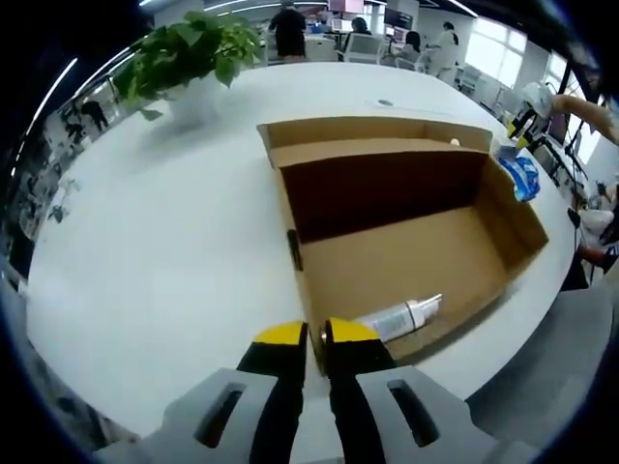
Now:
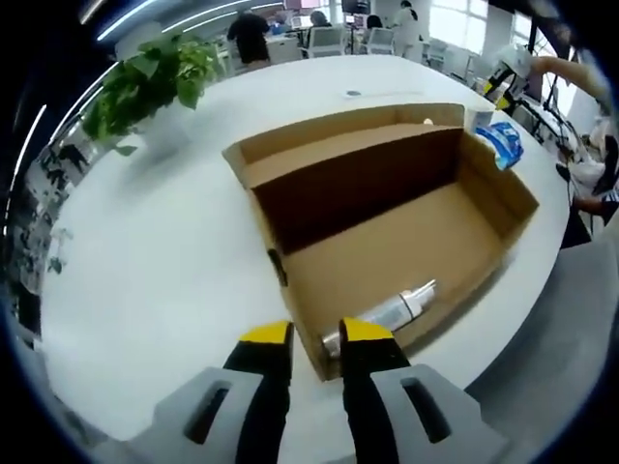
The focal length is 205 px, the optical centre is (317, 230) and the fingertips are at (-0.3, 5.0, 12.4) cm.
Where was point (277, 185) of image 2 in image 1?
[305, 170]
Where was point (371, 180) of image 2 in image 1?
[394, 186]
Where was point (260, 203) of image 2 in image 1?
[285, 185]
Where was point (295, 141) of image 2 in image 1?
[326, 135]
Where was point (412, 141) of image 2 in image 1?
[438, 156]
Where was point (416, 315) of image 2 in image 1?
[418, 326]
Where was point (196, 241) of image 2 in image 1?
[212, 214]
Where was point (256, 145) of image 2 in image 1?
[286, 131]
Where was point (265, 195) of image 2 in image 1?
[290, 179]
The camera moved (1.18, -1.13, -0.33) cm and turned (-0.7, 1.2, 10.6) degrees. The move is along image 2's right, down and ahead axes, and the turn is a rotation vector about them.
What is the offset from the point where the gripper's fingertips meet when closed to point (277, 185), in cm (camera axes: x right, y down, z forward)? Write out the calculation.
Match in image 1: (305, 170)
Lens distortion: small
With the camera's turn undone = (305, 170) rotated by (0.7, -1.2, -10.6) degrees = (290, 171)
Parallax in y = 171 − 185 = -14 px
Pixels from centre = 171 − 230 = -59 px
Depth = (focal length × move down − pixels from centre × move ahead) / parallax = (205 × (-1.13) − (-59) × (-0.33)) / (-14) = (-231.65 − 19.47) / (-14) = -251.12 / (-14) = 17.9 cm
Right of the camera ≈ -3.6 cm
Down from the camera ≈ -4.1 cm
Offset = (right, down, depth) − fingertips = (-3.6, -4.1, 17.9) − (-0.3, 5.0, 12.4) = (-3.3, -9.1, 5.5) cm
Would closing now pinch that exact spot? no
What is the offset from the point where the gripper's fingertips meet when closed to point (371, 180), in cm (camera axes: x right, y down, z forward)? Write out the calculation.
Match in image 1: (394, 186)
Lens distortion: too large to triangulate
Depth by eye ≈ 21.6 cm
Right of the camera ≈ 6.1 cm
Down from the camera ≈ -5.6 cm
Offset = (right, down, depth) − fingertips = (6.1, -5.6, 21.6) − (-0.3, 5.0, 12.4) = (6.4, -10.6, 9.2) cm
Would closing now pinch that exact spot? no
